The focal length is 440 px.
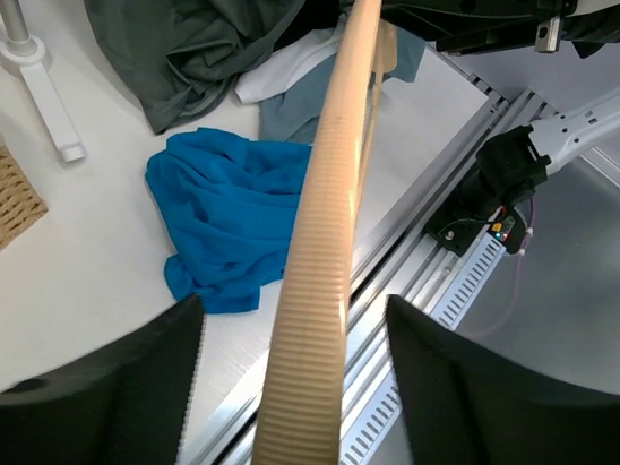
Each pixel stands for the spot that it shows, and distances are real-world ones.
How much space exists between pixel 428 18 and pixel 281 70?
0.390 m

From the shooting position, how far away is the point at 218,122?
638 millimetres

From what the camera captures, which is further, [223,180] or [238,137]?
[238,137]

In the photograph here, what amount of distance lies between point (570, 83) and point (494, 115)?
5.83 inches

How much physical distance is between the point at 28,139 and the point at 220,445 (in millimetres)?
446

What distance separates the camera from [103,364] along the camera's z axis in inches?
3.31

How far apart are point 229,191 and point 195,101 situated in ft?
0.751

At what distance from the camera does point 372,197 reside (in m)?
0.654

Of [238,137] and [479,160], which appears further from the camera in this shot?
[479,160]

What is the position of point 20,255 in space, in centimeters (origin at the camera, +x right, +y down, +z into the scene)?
(-33.3, 2.6, 49.6)

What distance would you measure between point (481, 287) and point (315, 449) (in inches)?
23.45

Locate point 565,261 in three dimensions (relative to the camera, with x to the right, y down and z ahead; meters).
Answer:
(0.400, 0.046, 0.694)

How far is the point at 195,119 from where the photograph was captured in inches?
24.82

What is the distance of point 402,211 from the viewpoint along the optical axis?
25.90 inches

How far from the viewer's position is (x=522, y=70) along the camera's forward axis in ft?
2.734

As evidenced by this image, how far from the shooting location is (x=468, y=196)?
0.647 metres

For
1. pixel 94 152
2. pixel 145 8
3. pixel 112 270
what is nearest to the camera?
pixel 112 270

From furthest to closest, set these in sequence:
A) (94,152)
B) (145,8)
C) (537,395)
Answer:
(145,8), (94,152), (537,395)

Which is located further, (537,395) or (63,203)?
(63,203)

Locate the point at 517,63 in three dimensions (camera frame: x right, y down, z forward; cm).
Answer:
(38.3, -31.1, 82.7)

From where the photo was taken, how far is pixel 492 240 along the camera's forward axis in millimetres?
676

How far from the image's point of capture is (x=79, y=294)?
0.495 m

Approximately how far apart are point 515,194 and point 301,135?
304 millimetres
